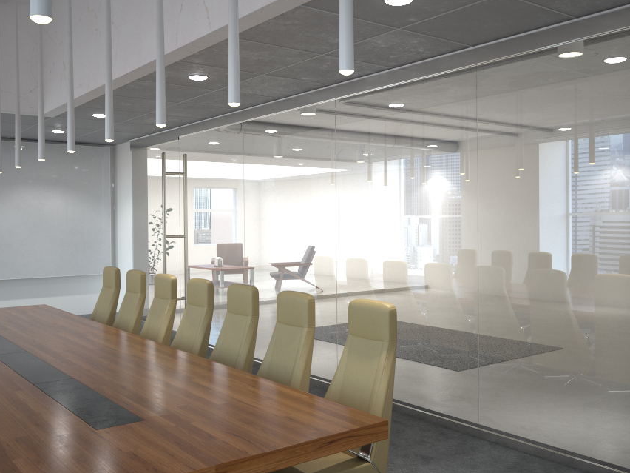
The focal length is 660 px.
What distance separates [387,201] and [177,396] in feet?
11.4

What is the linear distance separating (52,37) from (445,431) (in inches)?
276

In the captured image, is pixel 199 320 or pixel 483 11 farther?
pixel 199 320

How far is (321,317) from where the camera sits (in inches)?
304

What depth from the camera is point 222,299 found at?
31.5 feet

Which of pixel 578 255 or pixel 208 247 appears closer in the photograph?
pixel 578 255

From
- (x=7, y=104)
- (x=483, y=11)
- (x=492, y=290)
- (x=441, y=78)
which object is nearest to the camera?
(x=483, y=11)

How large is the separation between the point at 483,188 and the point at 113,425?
3.77 metres

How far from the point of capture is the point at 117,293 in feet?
26.8

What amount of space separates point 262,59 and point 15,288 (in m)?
8.01

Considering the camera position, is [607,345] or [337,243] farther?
[337,243]

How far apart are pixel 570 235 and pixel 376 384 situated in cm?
206

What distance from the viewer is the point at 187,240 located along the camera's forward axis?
34.2 feet

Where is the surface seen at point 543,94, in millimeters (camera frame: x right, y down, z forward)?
(1858, -1157, 5335)

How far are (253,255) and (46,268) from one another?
17.1ft

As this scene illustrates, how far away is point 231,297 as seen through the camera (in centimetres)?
585

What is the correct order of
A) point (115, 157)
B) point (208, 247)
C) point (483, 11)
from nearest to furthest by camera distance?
1. point (483, 11)
2. point (208, 247)
3. point (115, 157)

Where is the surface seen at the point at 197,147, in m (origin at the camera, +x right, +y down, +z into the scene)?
(-1.81, -1.37, 10.10)

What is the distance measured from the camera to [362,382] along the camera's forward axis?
14.6 feet

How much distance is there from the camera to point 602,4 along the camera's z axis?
473cm

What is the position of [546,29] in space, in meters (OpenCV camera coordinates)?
(1.86, -1.66, 5.26)

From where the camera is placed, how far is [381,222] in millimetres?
6873

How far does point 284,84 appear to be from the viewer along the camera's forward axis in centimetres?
738
